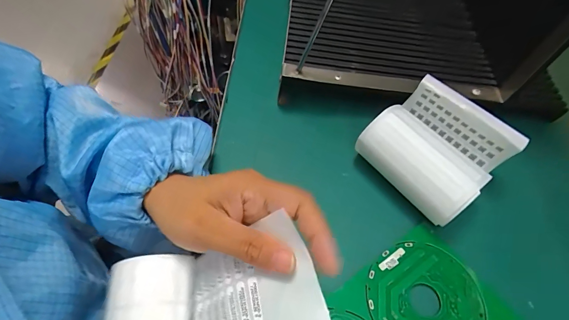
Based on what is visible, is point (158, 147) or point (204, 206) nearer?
point (204, 206)

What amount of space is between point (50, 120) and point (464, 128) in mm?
334

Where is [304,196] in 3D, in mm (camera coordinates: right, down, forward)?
(11, 20, 178)

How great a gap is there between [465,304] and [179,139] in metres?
0.237

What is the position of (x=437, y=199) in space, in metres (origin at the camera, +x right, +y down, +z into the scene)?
(0.112, 0.029, 0.233)

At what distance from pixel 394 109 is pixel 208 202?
0.554 feet

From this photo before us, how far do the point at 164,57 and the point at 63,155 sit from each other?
639 mm

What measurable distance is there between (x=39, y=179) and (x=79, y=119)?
0.193ft

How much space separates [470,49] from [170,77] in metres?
0.715

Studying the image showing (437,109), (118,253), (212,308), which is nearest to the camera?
(212,308)

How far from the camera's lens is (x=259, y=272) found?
0.185 metres

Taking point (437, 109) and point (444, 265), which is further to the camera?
point (437, 109)

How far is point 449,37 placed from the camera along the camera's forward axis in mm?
387

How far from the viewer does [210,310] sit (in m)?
0.202

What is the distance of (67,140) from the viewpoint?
0.243 meters

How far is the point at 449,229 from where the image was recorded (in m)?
0.252

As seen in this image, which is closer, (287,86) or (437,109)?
(437,109)

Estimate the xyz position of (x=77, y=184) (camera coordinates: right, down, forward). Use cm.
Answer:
(-15.6, 1.9, 23.8)

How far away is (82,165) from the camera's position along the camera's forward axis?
9.22 inches

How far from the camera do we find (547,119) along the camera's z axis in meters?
0.320

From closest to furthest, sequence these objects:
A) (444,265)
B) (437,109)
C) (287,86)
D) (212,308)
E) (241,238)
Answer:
(241,238) → (212,308) → (444,265) → (437,109) → (287,86)

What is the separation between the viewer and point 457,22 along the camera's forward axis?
0.353m

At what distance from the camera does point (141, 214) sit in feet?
0.700
